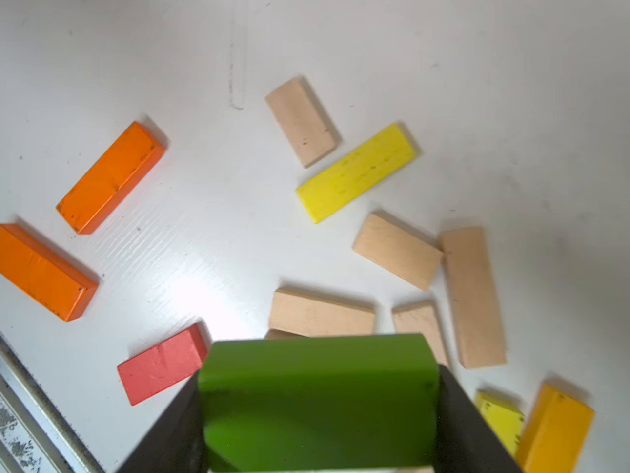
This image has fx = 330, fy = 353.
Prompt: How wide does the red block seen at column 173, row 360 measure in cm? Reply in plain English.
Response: The real width of the red block seen at column 173, row 360 is roughly 2.9 centimeters.

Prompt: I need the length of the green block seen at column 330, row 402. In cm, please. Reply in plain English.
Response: Physically, the green block seen at column 330, row 402 is about 5.7 centimeters in length.

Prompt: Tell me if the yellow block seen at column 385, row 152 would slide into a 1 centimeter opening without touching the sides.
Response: No

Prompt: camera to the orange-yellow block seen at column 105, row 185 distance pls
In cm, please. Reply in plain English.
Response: The orange-yellow block seen at column 105, row 185 lies at roughly 24.9 centimeters from the camera.

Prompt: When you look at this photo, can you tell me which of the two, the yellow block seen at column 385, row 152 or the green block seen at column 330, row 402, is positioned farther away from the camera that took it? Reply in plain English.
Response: From the camera's viewpoint, the farther of the yellow block seen at column 385, row 152 and the green block seen at column 330, row 402 is the yellow block.

